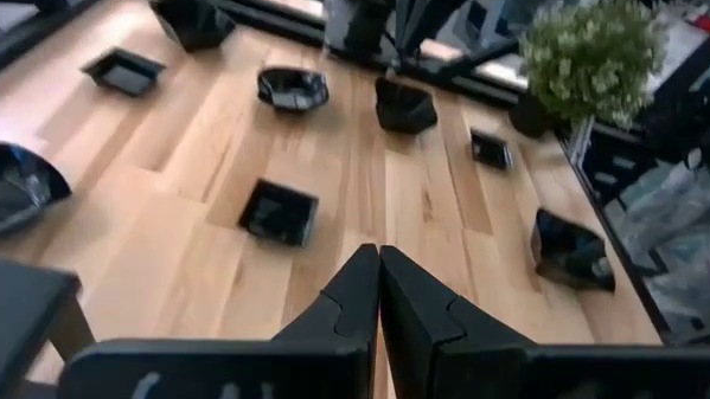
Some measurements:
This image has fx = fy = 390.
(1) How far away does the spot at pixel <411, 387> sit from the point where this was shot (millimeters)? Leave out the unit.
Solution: 75
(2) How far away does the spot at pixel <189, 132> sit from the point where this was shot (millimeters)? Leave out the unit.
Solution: 402
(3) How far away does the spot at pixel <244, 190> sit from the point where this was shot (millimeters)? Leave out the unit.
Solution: 375
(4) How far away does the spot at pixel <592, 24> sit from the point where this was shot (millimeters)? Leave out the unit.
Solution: 467
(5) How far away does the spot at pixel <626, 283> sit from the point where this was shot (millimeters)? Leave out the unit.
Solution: 461
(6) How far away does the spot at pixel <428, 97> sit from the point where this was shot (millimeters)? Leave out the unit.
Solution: 537
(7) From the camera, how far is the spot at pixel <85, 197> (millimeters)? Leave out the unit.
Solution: 316
